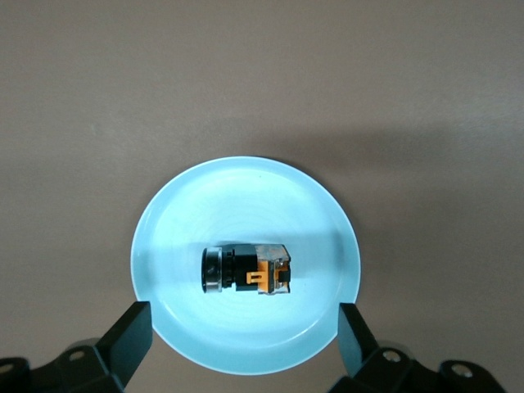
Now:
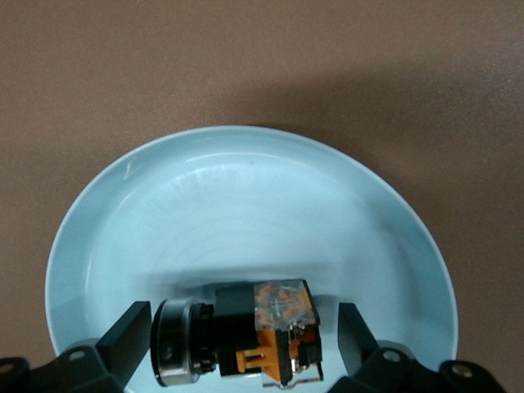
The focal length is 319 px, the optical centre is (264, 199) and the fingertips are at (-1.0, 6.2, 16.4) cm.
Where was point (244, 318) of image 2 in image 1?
[251, 256]
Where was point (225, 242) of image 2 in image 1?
[240, 219]
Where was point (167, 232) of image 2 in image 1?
[206, 212]
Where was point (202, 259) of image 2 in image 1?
[225, 229]
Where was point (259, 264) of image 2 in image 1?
[257, 233]
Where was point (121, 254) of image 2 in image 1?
[177, 223]
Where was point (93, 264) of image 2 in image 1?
[161, 229]
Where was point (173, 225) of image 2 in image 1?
[211, 208]
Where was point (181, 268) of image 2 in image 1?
[212, 233]
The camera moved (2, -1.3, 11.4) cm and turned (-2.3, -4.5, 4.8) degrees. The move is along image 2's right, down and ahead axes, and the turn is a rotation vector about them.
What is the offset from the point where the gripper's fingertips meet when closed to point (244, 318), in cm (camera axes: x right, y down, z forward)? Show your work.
Same point in image 1: (251, 256)
Lens distortion: small
Corrected for the turn = (251, 256) rotated by (2.3, 4.5, -4.8) degrees = (280, 243)
Disparity in y = 243 - 318 = -75 px
Pixels from centre = 243 - 199 = 44 px
Depth = (focal length × move down - pixels from centre × move ahead) / disparity = (319 × (-1.3) - 44 × 11.4) / (-75) = (-414.7 - 501.6) / (-75) = -916.3 / (-75) = 12.2 cm
Right of the camera = (x - centre x) × depth / focal length = (244 - 264) × 12.2 / 319 = -0.8 cm
Down from the camera = (y - centre y) × depth / focal length = (318 - 199) × 12.2 / 319 = 4.6 cm
From the fingertips = (right, down, depth) - fingertips = (-0.8, 4.6, 12.2) - (-1.0, 6.2, 16.4) = (0.2, -1.6, -4.2) cm
Is that point where the fingertips would close? no
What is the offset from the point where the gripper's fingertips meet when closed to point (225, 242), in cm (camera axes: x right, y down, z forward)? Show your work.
Same point in image 1: (240, 219)
Lens distortion: small
Corrected for the turn = (240, 219) rotated by (2.3, 4.5, -4.8) degrees = (266, 207)
Disparity in x = 266 - 225 = 41 px
Pixels from centre = 266 - 264 = 2 px
Depth = (focal length × move right - pixels from centre × move ahead) / disparity = (319 × 2 - 2 × 11.4) / 41 = (638 - 22.8) / 41 = 615.2 / 41 = 15.0 cm
Right of the camera = (x - centre x) × depth / focal length = (225 - 264) × 15.0 / 319 = -1.8 cm
Down from the camera = (y - centre y) × depth / focal length = (242 - 199) × 15.0 / 319 = 2.0 cm
From the fingertips = (right, down, depth) - fingertips = (-1.8, 2.0, 15.0) - (-1.0, 6.2, 16.4) = (-0.8, -4.2, -1.4) cm
Is that point where the fingertips would close? no
